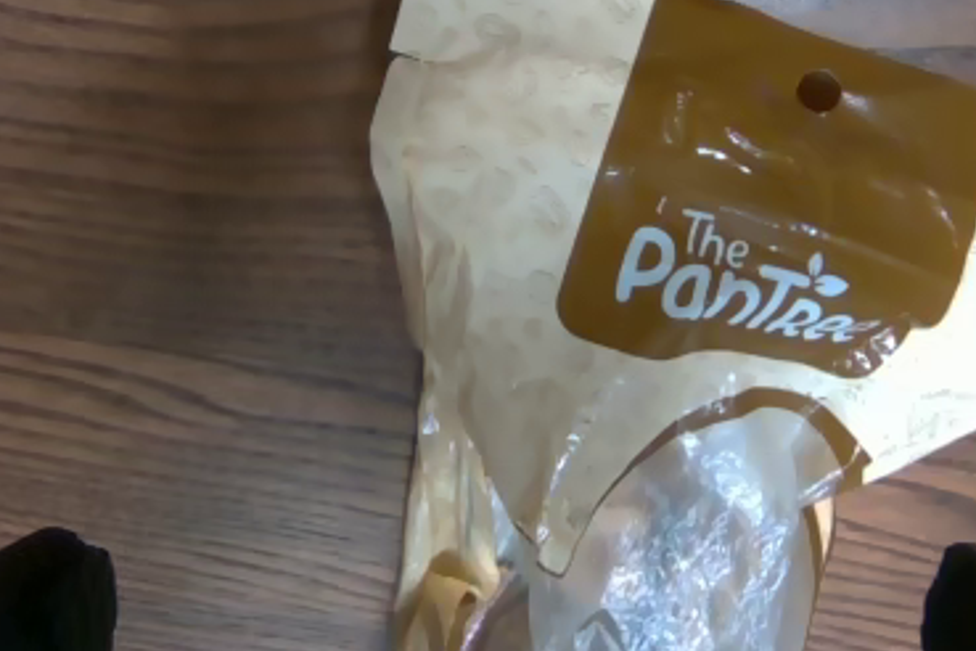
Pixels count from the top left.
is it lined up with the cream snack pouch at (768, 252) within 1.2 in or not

No

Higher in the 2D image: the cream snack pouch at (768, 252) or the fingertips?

In the 2D image, the cream snack pouch at (768, 252) appears higher than the fingertips.

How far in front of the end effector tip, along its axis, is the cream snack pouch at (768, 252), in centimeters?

6.3 cm more.

